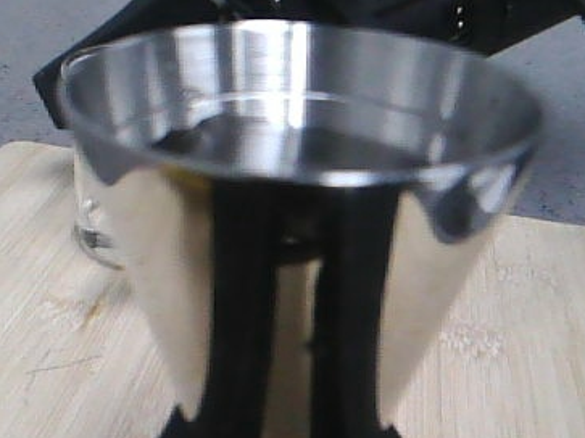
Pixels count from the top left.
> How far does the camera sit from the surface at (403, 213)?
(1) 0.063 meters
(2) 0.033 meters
1
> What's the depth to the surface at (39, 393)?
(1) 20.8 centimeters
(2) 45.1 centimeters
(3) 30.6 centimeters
1
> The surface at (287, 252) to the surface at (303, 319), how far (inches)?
0.3 inches
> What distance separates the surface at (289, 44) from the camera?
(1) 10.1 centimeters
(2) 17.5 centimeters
1
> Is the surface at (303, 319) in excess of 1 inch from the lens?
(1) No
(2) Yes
2
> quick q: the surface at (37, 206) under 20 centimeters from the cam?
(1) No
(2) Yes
1
